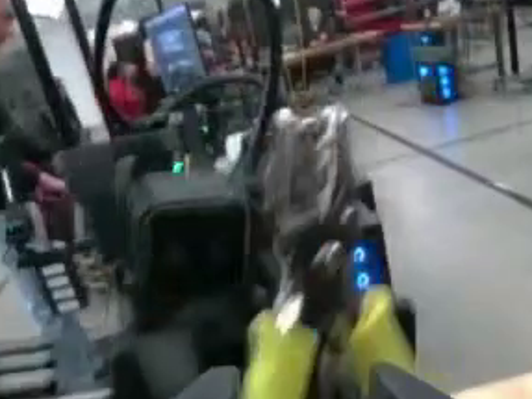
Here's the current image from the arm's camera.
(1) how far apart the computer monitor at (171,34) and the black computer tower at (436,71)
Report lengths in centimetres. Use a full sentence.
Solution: In the real scene, the computer monitor at (171,34) and the black computer tower at (436,71) are separated by 379 cm, point to point.
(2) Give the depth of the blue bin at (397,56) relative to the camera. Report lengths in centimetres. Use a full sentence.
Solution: The camera depth at the blue bin at (397,56) is 608 cm.
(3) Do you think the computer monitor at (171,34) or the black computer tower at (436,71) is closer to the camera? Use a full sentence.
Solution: Weighing the computer monitor at (171,34) against the black computer tower at (436,71) for camera distance, the nearer is the computer monitor.
